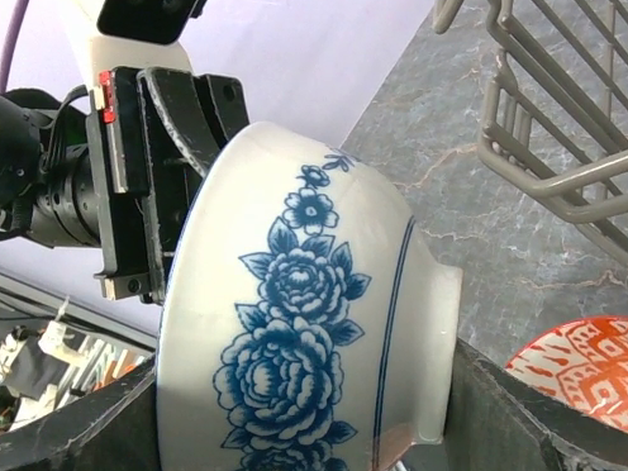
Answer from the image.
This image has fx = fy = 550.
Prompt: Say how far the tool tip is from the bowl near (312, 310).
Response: Approximately 4.1 centimeters

